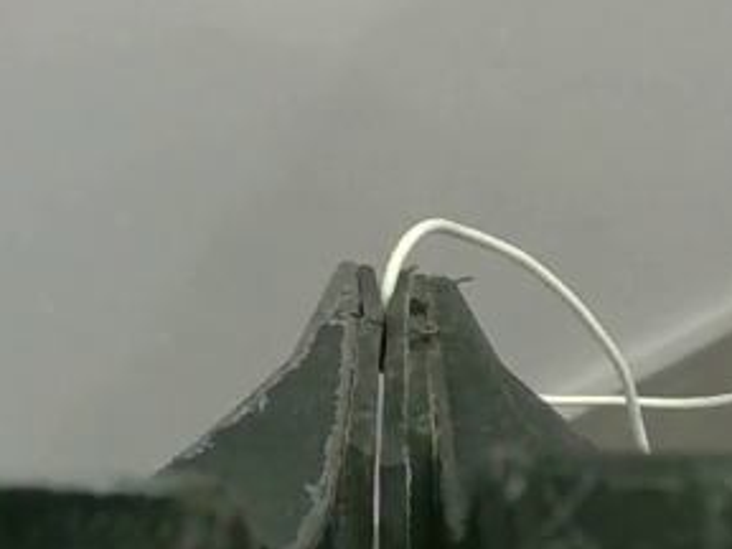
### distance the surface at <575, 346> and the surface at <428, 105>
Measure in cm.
Close to 32.7cm.

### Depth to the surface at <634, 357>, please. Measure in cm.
The surface at <634, 357> sits about 104.8cm away.

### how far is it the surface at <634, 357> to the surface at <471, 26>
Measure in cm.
It comes to 42.6cm.

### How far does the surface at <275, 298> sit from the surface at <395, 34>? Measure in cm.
~20.7cm

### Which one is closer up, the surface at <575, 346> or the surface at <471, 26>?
The surface at <471, 26> is in front.

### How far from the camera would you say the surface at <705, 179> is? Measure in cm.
It's roughly 97.9cm from the lens.

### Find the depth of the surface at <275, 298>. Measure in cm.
Close to 79.2cm.

